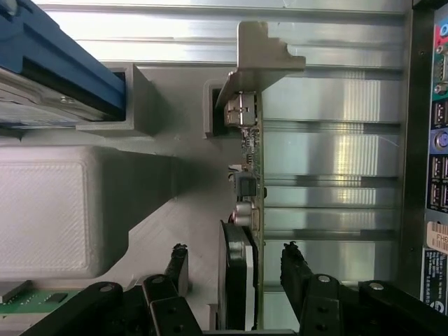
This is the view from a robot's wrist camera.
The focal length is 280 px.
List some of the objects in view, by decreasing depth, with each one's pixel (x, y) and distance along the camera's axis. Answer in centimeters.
green circuit board: [32, 301]; 18.1 cm
white plastic box: [66, 211]; 5.5 cm

